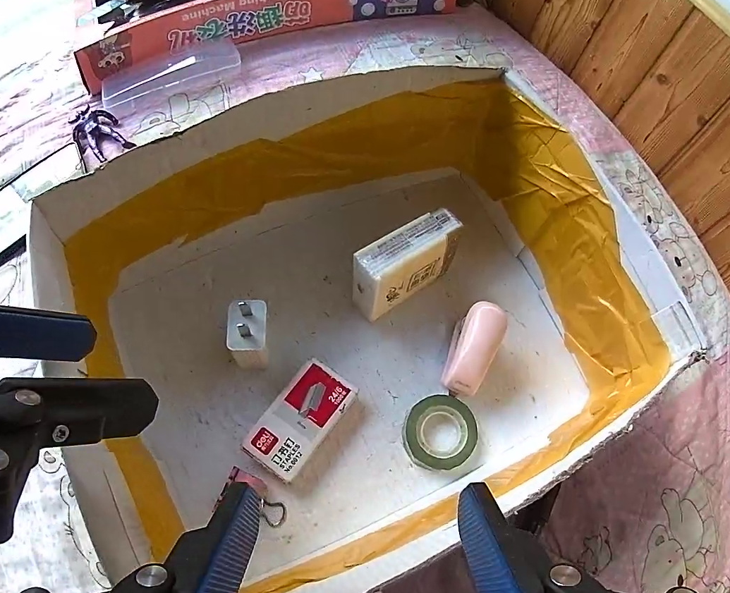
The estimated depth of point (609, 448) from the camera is 10.9 inches.
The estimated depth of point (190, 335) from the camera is 10.8 inches.
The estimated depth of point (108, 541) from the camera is 4.7 inches.
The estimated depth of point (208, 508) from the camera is 9.0 inches.
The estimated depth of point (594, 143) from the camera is 16.7 inches.
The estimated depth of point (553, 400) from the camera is 11.3 inches.
